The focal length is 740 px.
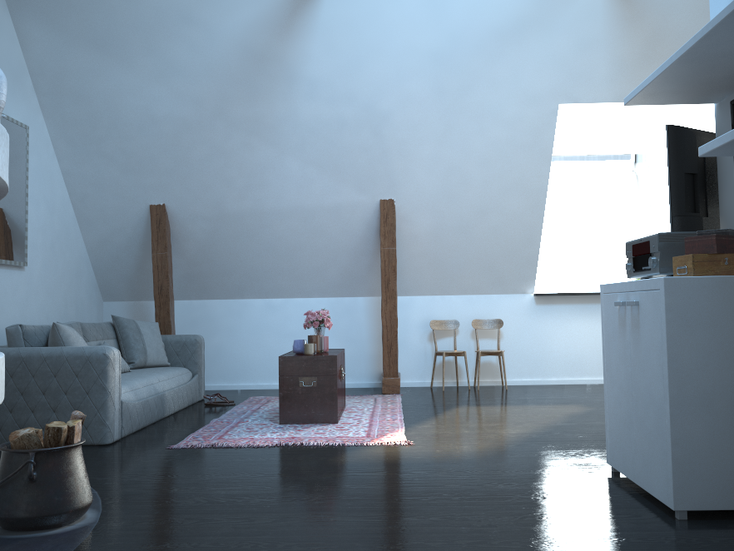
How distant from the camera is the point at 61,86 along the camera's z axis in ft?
21.0

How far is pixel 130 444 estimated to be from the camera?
465 centimetres

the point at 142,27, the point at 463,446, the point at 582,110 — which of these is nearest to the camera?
the point at 463,446

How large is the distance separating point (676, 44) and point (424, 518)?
4893 mm

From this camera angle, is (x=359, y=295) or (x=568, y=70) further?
(x=359, y=295)

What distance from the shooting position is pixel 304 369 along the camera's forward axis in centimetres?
536

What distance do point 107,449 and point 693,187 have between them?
3656mm

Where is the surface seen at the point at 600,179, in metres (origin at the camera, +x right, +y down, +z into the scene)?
(4.35, -1.79, 13.67)

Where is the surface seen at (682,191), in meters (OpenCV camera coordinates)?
(1.59, -0.43, 3.69)

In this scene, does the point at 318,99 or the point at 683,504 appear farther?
the point at 318,99

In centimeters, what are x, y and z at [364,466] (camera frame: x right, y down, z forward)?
(-1, 100, 387)

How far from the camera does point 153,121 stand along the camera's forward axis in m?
6.59

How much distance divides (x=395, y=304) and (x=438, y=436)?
8.43 feet

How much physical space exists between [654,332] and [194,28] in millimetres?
4635

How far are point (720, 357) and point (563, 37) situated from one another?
13.1 ft

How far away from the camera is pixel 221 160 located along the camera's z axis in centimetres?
682

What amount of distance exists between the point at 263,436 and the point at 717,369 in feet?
9.64

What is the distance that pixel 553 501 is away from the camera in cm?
310

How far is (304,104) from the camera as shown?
21.2 ft

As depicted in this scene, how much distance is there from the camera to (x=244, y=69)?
6.28 m

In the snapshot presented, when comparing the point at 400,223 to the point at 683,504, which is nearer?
the point at 683,504

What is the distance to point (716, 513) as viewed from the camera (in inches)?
113

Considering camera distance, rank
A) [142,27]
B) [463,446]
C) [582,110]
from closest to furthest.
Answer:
[463,446] < [142,27] < [582,110]
